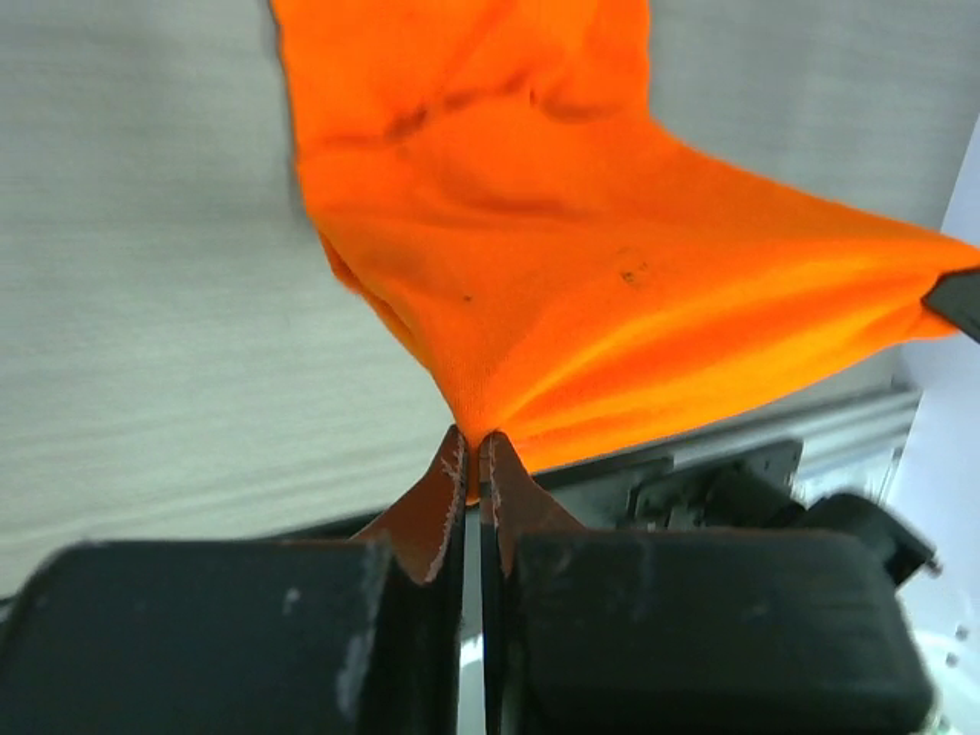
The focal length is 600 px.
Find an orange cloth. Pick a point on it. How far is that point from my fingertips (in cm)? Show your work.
Where the fingertips would meet: pixel (477, 444), depth ≈ 14.9 cm
Orange cloth: pixel (604, 290), depth ≈ 18.4 cm
Forward = object depth - fingertip depth = 18.4 - 14.9 = 3.5 cm
Right of the fingertips ≈ 3.8 cm
Down from the fingertips ≈ -4.3 cm
Total distance = √(forward² + right² + down²) = √(3.5² + 3.8² + (-4.3)²) = 6.7 cm
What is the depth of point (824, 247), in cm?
20.3
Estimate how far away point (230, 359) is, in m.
0.281
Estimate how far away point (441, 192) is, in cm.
26.5
